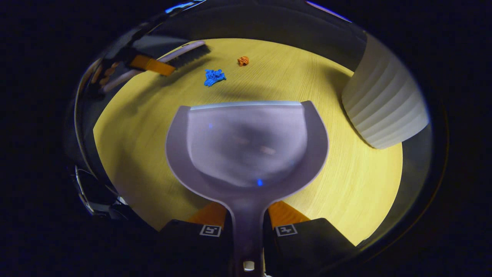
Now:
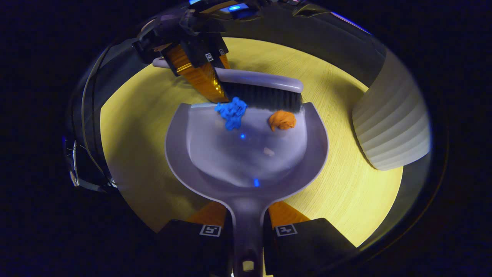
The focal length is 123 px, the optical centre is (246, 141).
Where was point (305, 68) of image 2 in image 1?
[289, 60]
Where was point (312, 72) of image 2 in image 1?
[296, 63]
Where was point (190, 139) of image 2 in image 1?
[191, 142]
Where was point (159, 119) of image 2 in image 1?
[154, 127]
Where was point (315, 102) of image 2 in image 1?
[305, 94]
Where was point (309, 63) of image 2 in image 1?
[292, 55]
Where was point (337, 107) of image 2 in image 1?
[326, 94]
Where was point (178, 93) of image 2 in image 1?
[171, 98]
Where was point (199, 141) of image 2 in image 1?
[200, 143]
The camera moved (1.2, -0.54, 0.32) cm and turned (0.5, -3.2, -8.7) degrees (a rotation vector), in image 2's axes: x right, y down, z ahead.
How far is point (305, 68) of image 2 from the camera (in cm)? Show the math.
Same point in image 1: (289, 60)
Lens distortion: too large to triangulate
Depth ≈ 23.6 cm
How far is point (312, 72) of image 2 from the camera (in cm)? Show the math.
Same point in image 1: (296, 63)
Lens distortion: too large to triangulate
Depth ≈ 23.0 cm
